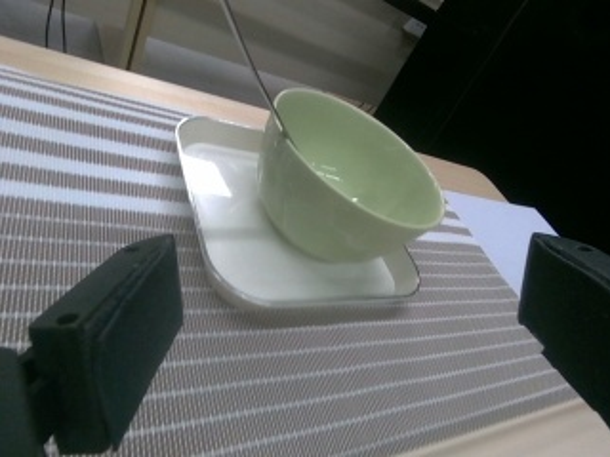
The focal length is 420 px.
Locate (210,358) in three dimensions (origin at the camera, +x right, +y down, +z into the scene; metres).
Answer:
(-0.042, 0.059, 0.186)

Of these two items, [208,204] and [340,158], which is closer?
[208,204]

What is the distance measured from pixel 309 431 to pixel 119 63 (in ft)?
4.904

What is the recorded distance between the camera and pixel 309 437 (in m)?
0.183

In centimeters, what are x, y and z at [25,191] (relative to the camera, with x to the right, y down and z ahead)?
(-13.5, -1.8, 20.1)

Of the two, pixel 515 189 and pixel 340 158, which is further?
pixel 515 189

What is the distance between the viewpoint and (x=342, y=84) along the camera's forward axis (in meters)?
1.757

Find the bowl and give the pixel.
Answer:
(345, 191)

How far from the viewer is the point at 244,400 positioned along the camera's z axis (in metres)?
0.180

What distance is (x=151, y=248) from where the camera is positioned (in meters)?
0.084

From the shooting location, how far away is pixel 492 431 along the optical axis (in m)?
0.230

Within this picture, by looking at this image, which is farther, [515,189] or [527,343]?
[515,189]

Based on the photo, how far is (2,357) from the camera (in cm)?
6.2

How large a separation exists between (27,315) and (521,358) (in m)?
0.310

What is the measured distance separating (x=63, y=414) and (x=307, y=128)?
0.795 ft

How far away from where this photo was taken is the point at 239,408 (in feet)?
0.580

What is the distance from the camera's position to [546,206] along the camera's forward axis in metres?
1.218

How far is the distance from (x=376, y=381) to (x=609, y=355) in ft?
0.538
